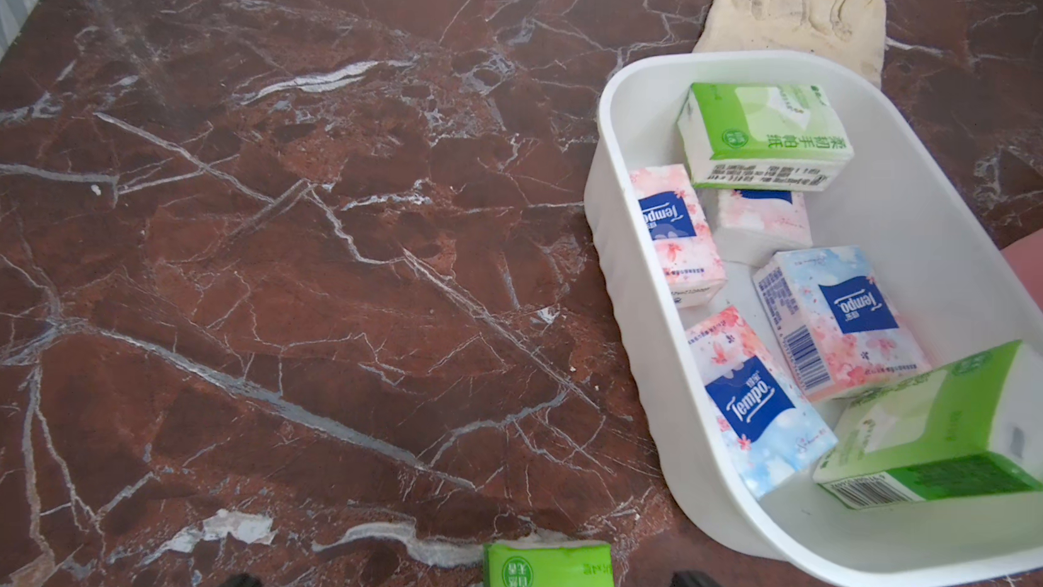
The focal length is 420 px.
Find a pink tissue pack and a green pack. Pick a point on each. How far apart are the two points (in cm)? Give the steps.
Pink tissue pack: pixel (675, 220), depth ≈ 22.9 cm
Green pack: pixel (965, 430), depth ≈ 15.1 cm
Offset in the image plane ≈ 11.3 cm
Depth offset = 22.9 − 15.1 = 7.8 cm
Distance = √(offset in the image plane² + depth offset²) = √(11.3² + 7.8²) = 13.7 cm
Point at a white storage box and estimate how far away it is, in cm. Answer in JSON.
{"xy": [893, 207], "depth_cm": 22.4}
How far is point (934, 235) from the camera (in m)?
0.209
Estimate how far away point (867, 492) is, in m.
0.190
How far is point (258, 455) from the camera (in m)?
0.204
